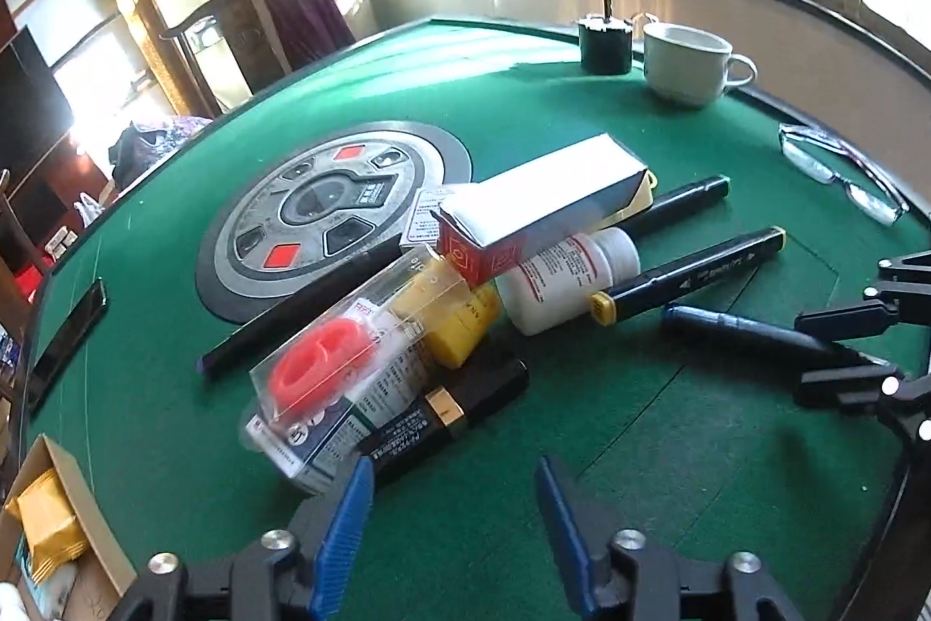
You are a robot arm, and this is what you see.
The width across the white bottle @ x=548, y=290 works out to 3 centimeters.
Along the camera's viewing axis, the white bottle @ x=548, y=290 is 16 centimeters out.
